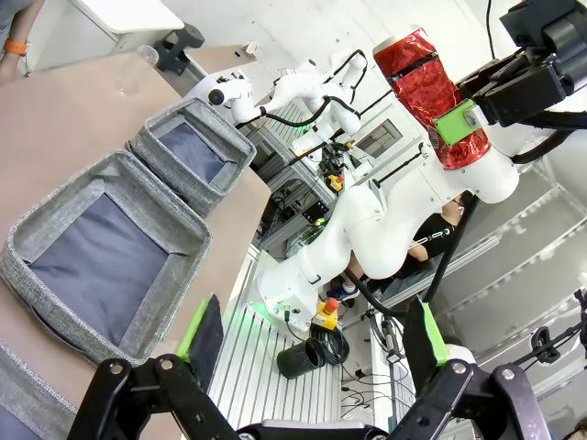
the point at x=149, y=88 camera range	0.772 m.
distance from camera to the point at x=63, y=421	0.245 m.
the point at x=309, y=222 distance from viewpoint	2.069 m.
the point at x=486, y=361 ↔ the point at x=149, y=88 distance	2.953 m.
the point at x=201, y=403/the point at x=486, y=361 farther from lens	The point at x=486, y=361.
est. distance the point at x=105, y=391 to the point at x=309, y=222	1.996 m.
